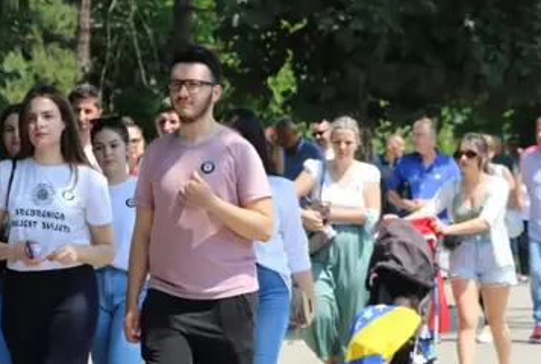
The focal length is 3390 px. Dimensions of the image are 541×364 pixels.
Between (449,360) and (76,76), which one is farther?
(76,76)

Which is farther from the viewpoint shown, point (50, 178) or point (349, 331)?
point (349, 331)

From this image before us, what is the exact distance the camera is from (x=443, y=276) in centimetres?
2302

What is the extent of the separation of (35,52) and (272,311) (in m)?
37.8

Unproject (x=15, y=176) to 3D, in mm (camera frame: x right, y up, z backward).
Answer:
(-981, 20, -13068)

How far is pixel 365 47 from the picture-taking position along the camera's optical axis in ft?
130

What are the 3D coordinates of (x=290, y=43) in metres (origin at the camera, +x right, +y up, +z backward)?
(0.24, 1.70, -41.51)

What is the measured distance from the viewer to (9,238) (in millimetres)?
12914

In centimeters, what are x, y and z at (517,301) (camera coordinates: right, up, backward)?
(253, -122, -3468)

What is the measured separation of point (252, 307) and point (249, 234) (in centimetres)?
37

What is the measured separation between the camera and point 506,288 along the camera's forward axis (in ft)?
69.3

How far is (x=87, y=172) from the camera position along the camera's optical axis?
13030mm

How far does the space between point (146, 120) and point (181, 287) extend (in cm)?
4743

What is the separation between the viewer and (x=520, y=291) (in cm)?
3740

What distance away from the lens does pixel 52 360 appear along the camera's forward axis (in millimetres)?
12664

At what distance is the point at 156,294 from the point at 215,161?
1.70 ft

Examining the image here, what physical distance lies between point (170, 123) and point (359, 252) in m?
3.15

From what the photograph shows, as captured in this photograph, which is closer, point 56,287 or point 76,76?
point 56,287

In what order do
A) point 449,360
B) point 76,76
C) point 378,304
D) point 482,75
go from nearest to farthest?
point 378,304, point 449,360, point 482,75, point 76,76

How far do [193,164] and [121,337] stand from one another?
2.60 m

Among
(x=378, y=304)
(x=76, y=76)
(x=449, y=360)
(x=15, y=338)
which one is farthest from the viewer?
(x=76, y=76)

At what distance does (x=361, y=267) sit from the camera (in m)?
21.3

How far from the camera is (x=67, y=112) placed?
43.1 feet
